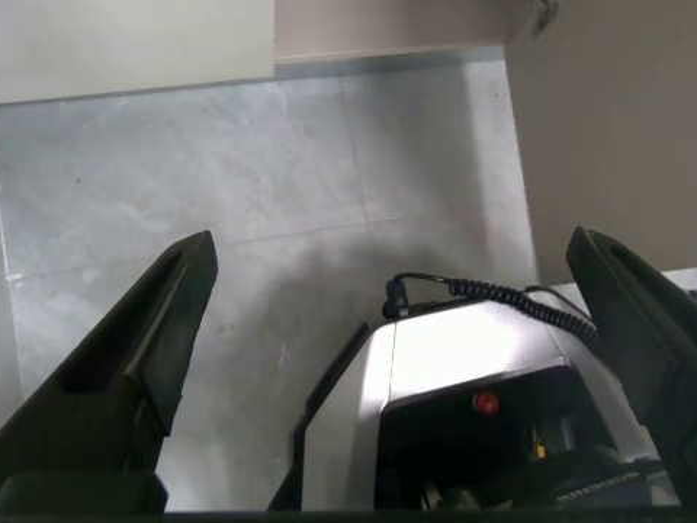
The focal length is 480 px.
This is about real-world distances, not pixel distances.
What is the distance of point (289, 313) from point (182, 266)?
0.588m

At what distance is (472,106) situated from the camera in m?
0.846

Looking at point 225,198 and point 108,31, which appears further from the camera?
point 225,198

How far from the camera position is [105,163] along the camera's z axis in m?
0.722

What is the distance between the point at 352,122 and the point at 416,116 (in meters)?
0.114

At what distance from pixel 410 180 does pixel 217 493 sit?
1.932 feet

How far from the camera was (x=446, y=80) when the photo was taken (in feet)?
2.752

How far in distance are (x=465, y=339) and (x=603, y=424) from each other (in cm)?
19.6

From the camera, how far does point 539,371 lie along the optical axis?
561 millimetres

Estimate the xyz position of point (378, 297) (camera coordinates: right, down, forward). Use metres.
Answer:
(0.048, 0.059, 0.784)

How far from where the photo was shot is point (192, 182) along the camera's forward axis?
74.6cm

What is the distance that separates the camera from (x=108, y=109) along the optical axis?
0.727 metres

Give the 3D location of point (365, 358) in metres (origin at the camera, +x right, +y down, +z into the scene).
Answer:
(0.018, 0.109, 0.533)

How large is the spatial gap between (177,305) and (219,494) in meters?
0.673

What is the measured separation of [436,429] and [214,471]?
384mm

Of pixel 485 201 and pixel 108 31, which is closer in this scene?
pixel 108 31

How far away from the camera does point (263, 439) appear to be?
0.743 metres

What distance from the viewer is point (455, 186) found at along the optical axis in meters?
0.830

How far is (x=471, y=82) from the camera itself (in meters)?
0.847

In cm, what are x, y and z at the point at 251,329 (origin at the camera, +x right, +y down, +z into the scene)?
(-15.2, 10.6, 74.8)
